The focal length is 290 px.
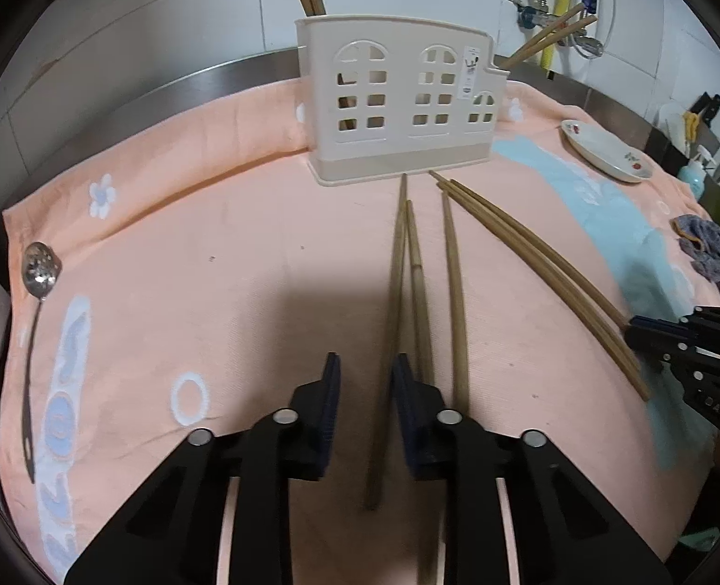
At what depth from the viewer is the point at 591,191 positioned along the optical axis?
0.248 metres

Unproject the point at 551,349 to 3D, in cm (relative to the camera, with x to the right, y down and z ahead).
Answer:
(10.8, 3.3, 13.3)

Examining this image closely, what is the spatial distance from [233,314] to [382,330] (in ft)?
0.276

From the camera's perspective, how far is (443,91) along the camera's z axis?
0.183 m

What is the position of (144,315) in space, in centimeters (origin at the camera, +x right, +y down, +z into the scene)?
(-14.5, 1.5, 15.2)

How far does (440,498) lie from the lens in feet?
0.308

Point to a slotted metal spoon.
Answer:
[40, 273]

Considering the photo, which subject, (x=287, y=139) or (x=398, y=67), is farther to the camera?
(x=287, y=139)

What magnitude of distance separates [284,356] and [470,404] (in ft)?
0.306

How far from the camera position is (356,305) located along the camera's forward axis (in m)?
0.155

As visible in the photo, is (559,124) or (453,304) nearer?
(453,304)

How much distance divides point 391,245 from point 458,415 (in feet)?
0.413

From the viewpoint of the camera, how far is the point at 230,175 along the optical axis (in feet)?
0.803

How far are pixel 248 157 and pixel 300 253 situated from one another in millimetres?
139

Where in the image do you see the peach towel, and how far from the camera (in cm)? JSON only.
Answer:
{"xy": [202, 268], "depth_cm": 17.4}

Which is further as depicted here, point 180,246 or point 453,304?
point 180,246

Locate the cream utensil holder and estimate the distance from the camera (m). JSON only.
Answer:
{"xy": [402, 106], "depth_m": 0.187}

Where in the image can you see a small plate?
(605, 150)

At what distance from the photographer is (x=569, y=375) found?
12.3 centimetres

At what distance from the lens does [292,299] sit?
15.8 centimetres

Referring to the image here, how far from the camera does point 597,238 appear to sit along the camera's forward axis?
0.193 meters
